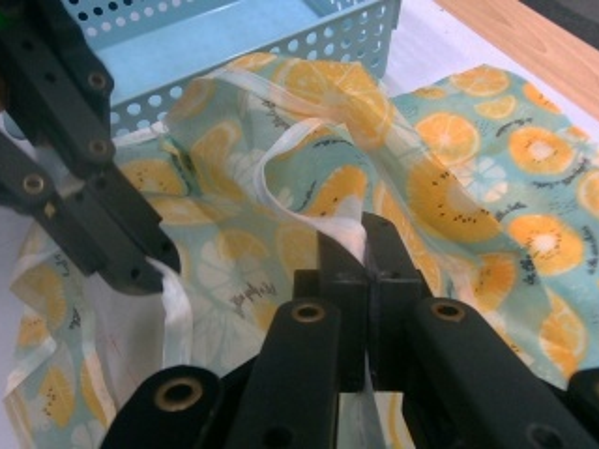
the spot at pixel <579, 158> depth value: 28.0 cm
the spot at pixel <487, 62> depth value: 35.8 cm
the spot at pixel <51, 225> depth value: 12.3 cm
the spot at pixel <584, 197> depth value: 26.5 cm
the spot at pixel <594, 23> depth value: 133.1 cm
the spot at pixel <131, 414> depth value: 5.4 cm
